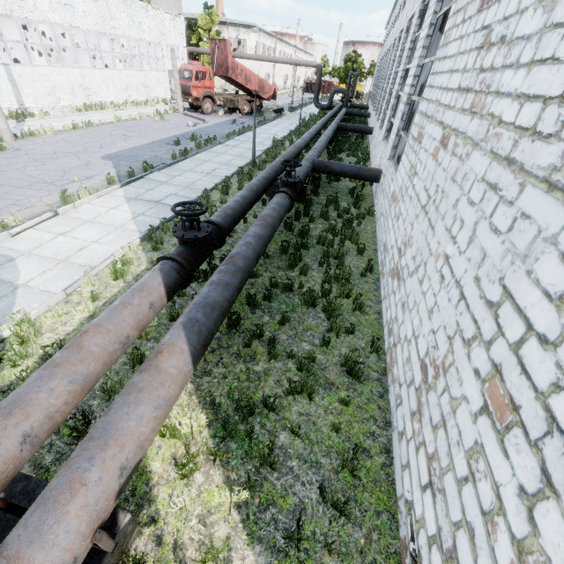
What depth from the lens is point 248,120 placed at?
27.2m

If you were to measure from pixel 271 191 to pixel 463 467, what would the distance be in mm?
10542

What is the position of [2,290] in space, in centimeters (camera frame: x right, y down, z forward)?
(-574, 17, 578)

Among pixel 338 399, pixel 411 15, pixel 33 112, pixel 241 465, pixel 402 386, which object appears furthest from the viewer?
pixel 33 112

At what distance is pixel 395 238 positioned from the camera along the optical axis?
6797mm

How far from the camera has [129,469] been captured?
2619 mm

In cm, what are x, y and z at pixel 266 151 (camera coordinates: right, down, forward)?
(-97, -822, 1770)

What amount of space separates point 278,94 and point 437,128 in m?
63.9

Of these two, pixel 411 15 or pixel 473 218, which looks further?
pixel 411 15

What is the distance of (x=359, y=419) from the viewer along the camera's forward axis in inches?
171

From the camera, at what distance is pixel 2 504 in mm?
2590

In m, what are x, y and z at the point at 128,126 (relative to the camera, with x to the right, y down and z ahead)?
(-10.69, -10.82, 19.61)

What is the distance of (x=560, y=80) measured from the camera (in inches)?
90.2

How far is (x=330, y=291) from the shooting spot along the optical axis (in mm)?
6562

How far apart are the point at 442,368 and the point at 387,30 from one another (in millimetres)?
53317

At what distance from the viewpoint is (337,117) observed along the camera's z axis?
82.7ft

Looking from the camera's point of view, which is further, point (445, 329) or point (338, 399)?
point (338, 399)

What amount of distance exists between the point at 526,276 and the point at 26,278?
27.6 feet

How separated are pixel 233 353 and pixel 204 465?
182 centimetres

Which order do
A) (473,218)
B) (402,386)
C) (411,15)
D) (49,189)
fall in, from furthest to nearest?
(411,15) → (49,189) → (402,386) → (473,218)

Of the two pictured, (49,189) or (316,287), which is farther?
(49,189)

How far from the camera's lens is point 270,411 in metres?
4.29

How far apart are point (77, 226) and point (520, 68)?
9865mm
